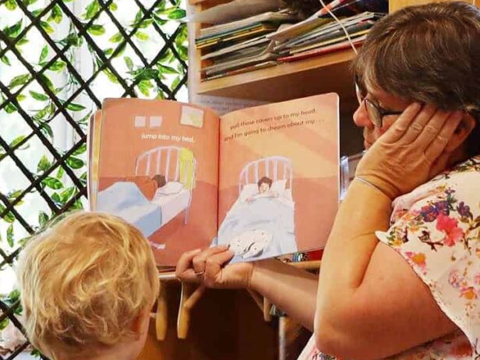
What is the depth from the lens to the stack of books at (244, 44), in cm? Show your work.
Edge pixels: (195, 45), (294, 20)
Real span parallel to the image plane ~ 16.3 cm
Apparent span = sqrt((294 - 195)**2 + (45 - 20)**2) = 102 px
Focal length ~ 1700 px
Depth = focal length * real span / apparent span = 1700 * 16.3 / 102 = 271.7 cm
